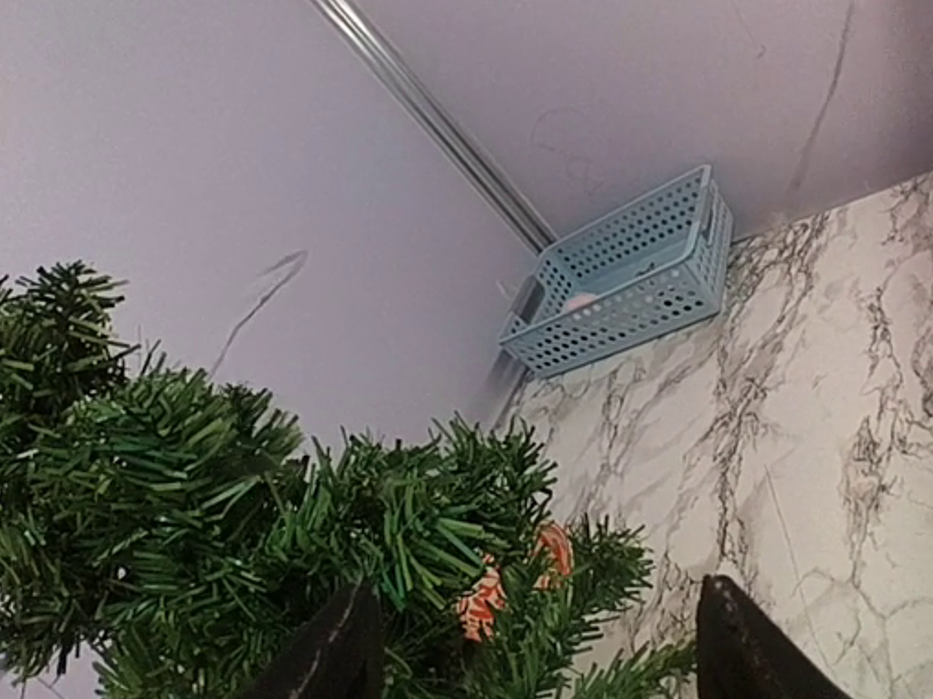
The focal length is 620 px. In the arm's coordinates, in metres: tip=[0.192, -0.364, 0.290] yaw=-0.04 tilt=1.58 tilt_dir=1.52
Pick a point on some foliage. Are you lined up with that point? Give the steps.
Foliage: pixel (139, 516)
Spot straight below the gripper: below the picture
Gap right in the picture: about -0.122 m
Gap up in the picture: about 0.050 m
Picture right, in the arm's axes = (cos(yaw), sin(yaw)) = (cos(-0.04), sin(-0.04)) = (0.999, -0.040)
Picture up, in the arm's axes = (-sin(yaw), cos(yaw)) = (0.040, 0.999)
Move = gap right * picture right + gap up * picture up = -0.122 * (0.999, -0.040) + 0.050 * (0.040, 0.999) = (-0.120, 0.055) m
New position = tip + move = (0.192, -0.364) + (-0.120, 0.055) = (0.072, -0.309) m
Length of the move = sqrt((-0.120)^2 + 0.055^2) = 0.132 m
Lined up (within 0.02 m)? 0.132 >= 0.02, so no
